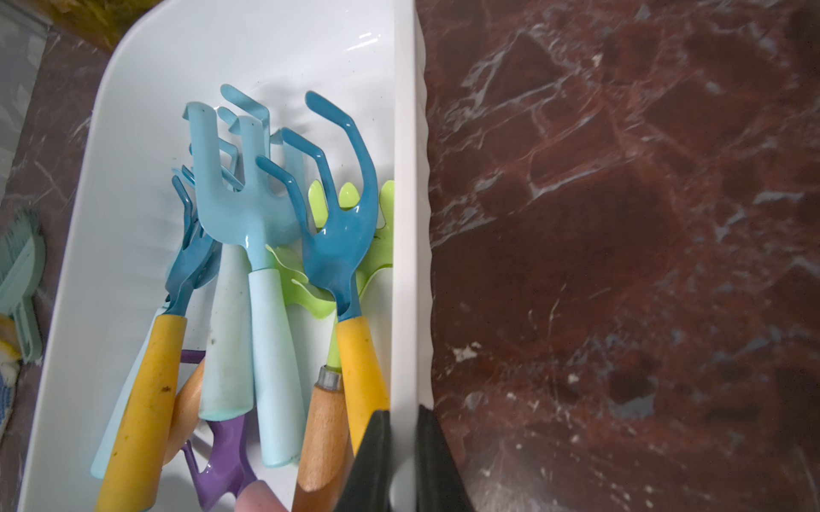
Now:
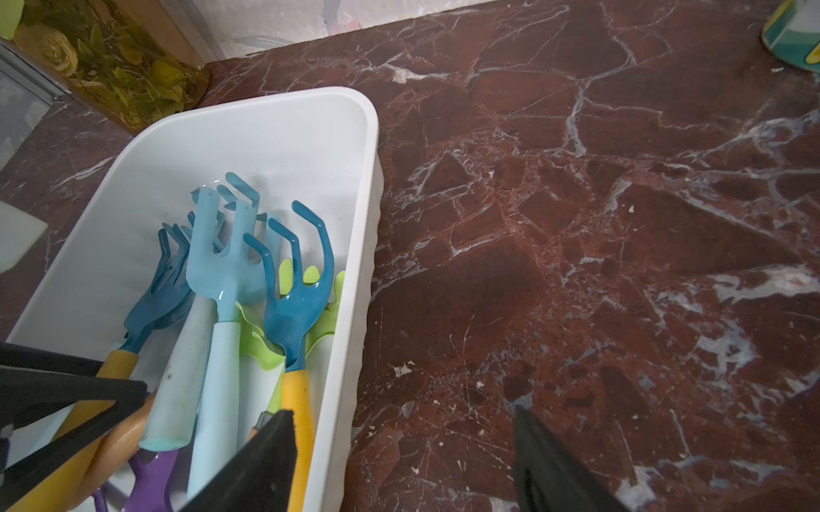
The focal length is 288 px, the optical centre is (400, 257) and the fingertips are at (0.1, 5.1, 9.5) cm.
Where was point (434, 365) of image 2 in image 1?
[508, 350]
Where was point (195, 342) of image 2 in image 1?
[233, 299]
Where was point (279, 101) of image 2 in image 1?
out of view
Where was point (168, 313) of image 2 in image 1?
[201, 269]
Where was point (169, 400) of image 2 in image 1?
[219, 368]
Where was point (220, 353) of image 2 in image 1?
[262, 308]
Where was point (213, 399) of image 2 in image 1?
[266, 359]
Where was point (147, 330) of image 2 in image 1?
[187, 290]
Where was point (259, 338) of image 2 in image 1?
[301, 286]
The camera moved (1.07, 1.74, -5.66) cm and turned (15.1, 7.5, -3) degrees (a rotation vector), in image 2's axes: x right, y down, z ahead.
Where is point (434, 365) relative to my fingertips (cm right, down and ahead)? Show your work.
Same point in image 1: (508, 350)
Lens distortion: small
With the camera's turn undone = (508, 350) rotated by (-15.1, -7.5, 3) degrees = (470, 443)
Parallax in y = 443 - 365 = 78 px
Pixels from centre = 443 - 257 = 186 px
Depth = (focal length * move down - pixels from centre * move ahead) / parallax = (288 * 1.74 - 186 * (-5.66)) / 78 = (501.12 - (-1052.76)) / 78 = 1553.88 / 78 = 19.9 cm
Right of the camera: about 2.3 cm
Down from the camera: about 7.0 cm
Offset = (right, down, depth) - fingertips = (2.3, 7.0, 19.9) - (0.1, 5.1, 9.5) = (2.2, 1.9, 10.4) cm
Would the fingertips close on that exact spot? no
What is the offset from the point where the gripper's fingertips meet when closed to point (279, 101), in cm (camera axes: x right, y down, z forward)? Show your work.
Same point in image 1: out of view, so can't triangulate
Depth: about 23.7 cm
Right of the camera: about -10.0 cm
Down from the camera: about -12.0 cm
Offset = (right, down, depth) - fingertips = (-10.0, -12.0, 23.7) - (0.1, 5.1, 9.5) = (-10.1, -17.1, 14.2) cm
Would the fingertips close on that exact spot? no
